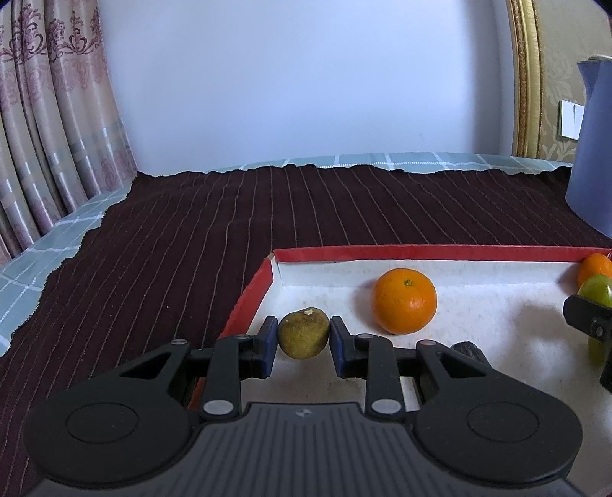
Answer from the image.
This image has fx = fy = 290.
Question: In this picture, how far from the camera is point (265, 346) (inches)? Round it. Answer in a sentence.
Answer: Relative to the camera, point (265, 346) sits at a depth of 4 in.

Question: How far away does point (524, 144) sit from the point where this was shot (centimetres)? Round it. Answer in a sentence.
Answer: Along the camera's viewing axis, point (524, 144) is 46 cm out.

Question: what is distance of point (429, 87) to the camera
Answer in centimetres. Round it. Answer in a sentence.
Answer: Seen from the camera, point (429, 87) lies at a depth of 56 cm.

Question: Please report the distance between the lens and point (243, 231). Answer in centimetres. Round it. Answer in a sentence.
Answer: Point (243, 231) appears at a camera distance of 30 cm.

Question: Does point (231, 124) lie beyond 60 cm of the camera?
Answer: Yes

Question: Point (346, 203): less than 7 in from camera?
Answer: No

